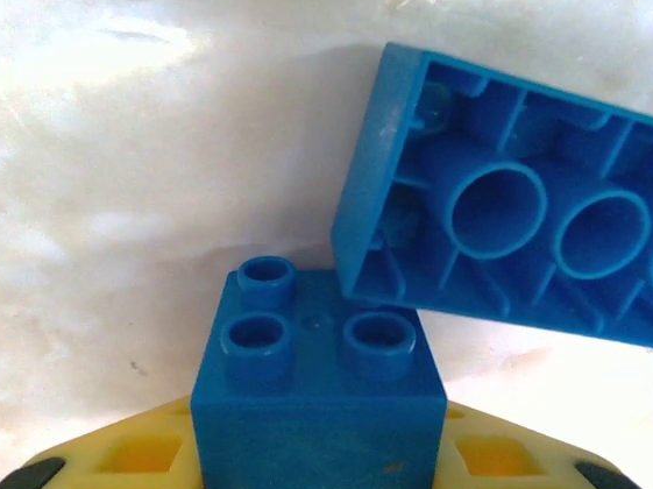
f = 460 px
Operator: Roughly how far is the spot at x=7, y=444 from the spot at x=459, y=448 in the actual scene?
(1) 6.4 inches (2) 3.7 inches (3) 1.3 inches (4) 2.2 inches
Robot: (2)
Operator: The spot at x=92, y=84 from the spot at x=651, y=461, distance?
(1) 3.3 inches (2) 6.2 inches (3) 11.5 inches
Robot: (2)
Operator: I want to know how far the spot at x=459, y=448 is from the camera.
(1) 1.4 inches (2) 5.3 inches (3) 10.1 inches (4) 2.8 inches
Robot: (4)
